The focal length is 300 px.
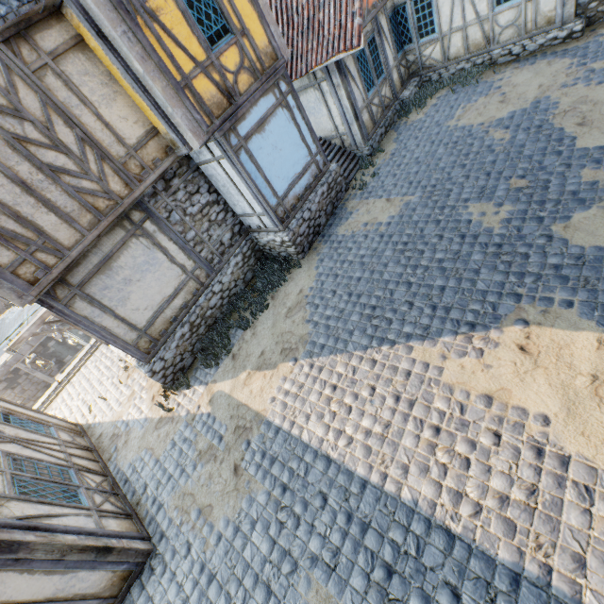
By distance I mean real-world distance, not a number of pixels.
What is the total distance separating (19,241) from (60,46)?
11.7ft

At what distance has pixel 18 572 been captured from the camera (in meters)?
4.34

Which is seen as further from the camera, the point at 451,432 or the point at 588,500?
the point at 451,432

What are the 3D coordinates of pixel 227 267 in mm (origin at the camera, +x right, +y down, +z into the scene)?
(-2261, -1052, 9219)

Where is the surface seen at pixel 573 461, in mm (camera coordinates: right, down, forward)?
(3438, 2027, 3826)

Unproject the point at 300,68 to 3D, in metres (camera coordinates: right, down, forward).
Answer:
(-0.04, -7.20, 9.30)

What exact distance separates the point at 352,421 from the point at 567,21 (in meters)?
13.5

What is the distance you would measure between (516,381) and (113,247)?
8422 millimetres

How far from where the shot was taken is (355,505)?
4.69m

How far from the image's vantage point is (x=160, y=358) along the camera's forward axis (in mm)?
8070

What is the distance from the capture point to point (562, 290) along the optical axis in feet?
16.8

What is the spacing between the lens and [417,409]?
5.09 metres

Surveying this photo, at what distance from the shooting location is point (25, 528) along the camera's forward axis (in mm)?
4488

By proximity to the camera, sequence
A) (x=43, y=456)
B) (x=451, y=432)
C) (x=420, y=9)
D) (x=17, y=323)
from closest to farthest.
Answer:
1. (x=451, y=432)
2. (x=43, y=456)
3. (x=420, y=9)
4. (x=17, y=323)

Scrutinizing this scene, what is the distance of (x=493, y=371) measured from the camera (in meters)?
4.88

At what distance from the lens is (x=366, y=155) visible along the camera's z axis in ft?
35.9

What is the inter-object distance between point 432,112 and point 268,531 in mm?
13136

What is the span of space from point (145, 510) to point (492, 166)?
11.5 m

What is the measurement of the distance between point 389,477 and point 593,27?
14.1 m

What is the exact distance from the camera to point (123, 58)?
570 cm

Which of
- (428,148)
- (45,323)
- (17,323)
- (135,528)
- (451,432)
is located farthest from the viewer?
(17,323)

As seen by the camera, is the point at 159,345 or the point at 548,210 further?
the point at 159,345

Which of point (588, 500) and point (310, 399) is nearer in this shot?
point (588, 500)
